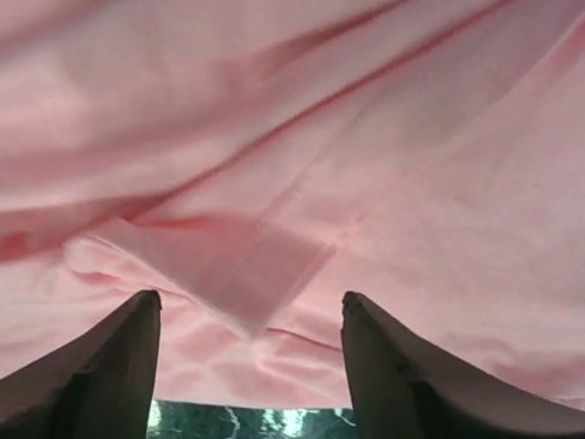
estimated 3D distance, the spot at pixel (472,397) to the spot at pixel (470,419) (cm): 1.3
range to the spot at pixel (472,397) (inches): 3.2
